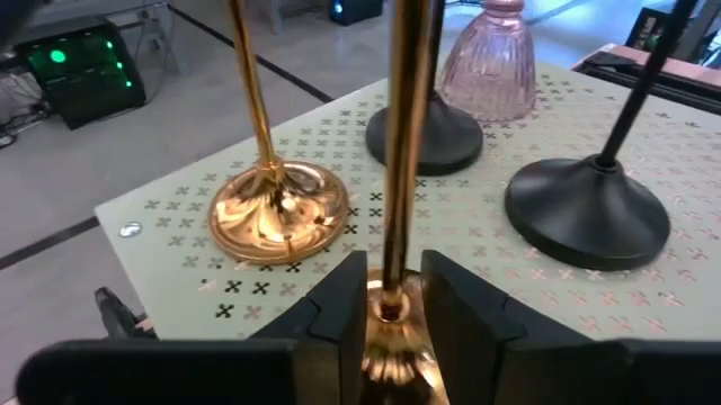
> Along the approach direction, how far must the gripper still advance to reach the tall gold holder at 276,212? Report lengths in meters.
0.055
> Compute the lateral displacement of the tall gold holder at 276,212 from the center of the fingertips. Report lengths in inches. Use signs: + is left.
1.9
